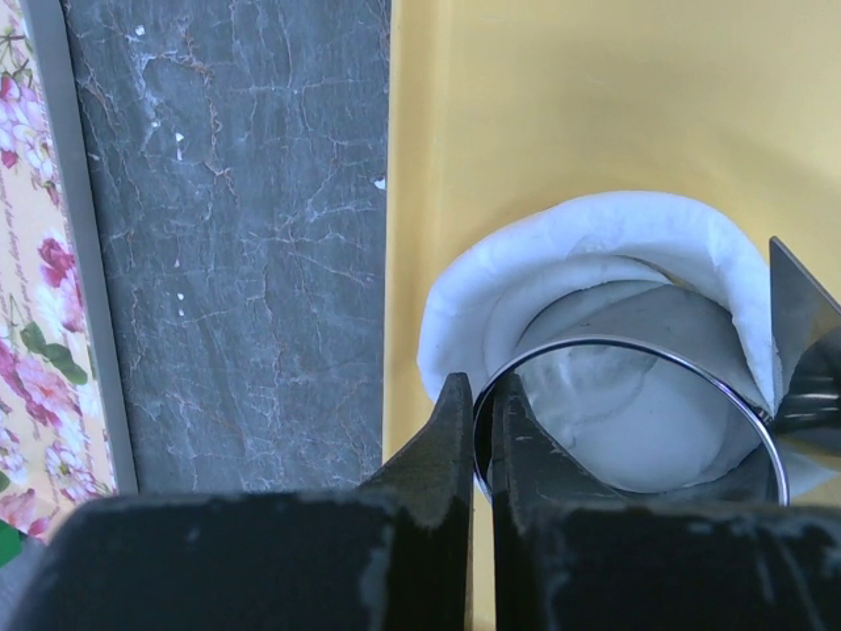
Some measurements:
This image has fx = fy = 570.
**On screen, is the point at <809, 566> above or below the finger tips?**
below

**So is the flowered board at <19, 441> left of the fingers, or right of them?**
left

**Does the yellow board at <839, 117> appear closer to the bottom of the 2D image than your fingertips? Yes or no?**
no

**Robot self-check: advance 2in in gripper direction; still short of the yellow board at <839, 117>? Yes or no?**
no

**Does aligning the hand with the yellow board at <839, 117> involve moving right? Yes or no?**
yes

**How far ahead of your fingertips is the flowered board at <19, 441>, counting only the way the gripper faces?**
6.0cm

